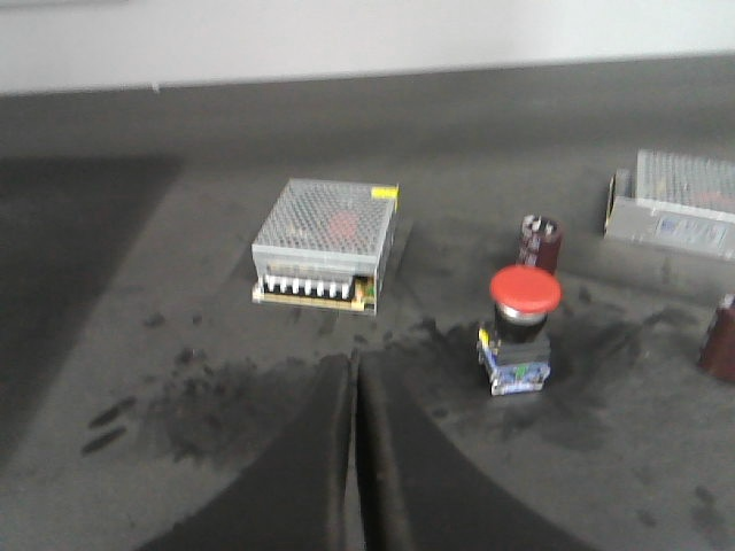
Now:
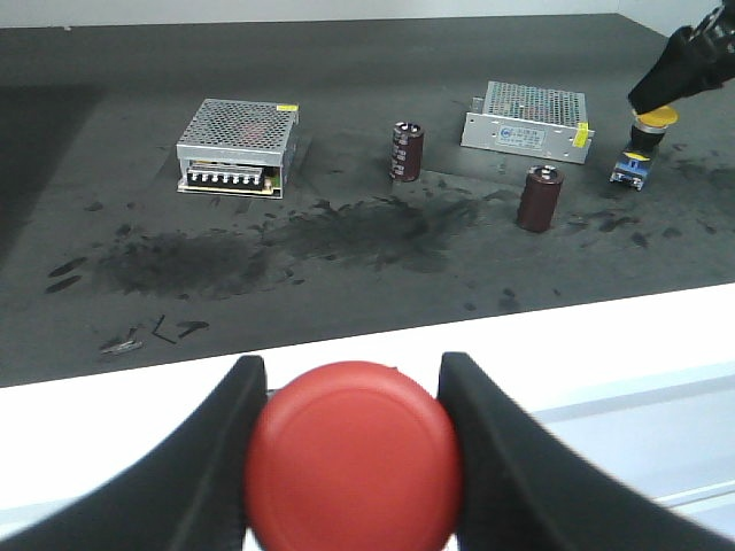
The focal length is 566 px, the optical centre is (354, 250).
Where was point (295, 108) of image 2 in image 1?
[394, 193]
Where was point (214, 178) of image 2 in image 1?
[294, 289]
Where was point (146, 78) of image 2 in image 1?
[230, 146]
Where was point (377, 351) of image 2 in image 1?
out of view
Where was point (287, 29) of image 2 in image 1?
[385, 82]
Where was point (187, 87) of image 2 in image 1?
[273, 157]
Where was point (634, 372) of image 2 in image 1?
out of view
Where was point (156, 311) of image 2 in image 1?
[210, 495]
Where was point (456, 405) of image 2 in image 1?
on the gripper
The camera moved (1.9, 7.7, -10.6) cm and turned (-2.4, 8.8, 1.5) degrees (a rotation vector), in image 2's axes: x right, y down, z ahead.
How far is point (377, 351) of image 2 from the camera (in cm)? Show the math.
In image 1: out of view, so can't triangulate
Estimated depth ~ 34.9 cm
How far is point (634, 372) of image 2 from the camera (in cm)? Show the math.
In image 1: out of view, so can't triangulate
Estimated depth ~ 35.1 cm
